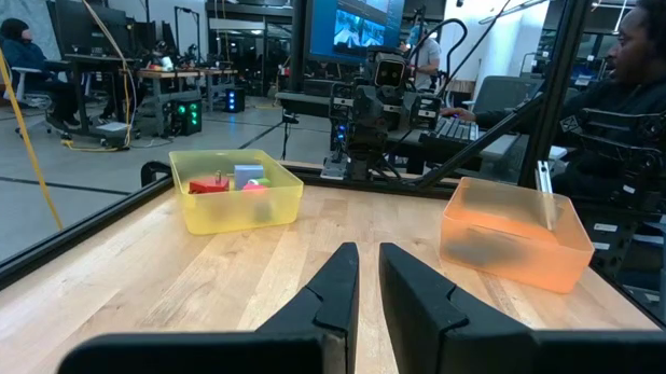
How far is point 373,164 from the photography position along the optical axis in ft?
2.504

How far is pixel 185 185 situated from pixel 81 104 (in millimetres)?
3985

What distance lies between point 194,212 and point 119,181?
2.895m

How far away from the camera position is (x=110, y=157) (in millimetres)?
3483

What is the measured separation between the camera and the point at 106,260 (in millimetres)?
431

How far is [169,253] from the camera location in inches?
17.97

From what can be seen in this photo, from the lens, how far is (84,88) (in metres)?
3.863

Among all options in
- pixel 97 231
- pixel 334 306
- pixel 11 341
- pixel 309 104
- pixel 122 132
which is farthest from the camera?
pixel 122 132

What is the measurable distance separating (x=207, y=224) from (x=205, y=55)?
5.138 meters

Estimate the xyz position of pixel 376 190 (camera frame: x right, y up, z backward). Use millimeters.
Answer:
(94, -7, -752)

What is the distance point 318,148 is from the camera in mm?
3372

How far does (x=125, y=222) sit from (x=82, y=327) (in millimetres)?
230

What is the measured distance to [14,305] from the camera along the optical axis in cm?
34.4

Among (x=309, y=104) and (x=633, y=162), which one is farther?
(x=309, y=104)

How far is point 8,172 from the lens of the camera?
113.75 inches

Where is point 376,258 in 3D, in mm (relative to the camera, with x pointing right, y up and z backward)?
(62, -100, -490)

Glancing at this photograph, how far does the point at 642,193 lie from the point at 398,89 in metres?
0.579

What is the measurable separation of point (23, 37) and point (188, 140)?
71.52 inches

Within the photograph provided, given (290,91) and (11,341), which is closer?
(11,341)

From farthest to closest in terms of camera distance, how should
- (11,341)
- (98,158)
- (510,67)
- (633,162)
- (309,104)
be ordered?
(510,67)
(98,158)
(309,104)
(633,162)
(11,341)

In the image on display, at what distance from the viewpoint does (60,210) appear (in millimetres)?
2344

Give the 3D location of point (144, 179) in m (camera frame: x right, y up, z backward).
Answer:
(-0.382, 0.015, -0.709)
